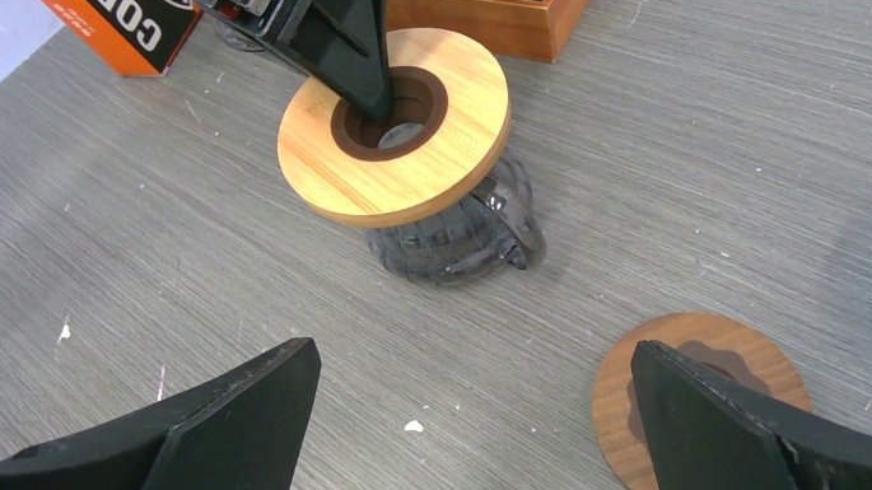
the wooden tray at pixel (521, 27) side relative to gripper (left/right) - right
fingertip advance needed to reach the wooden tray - 0.311 metres
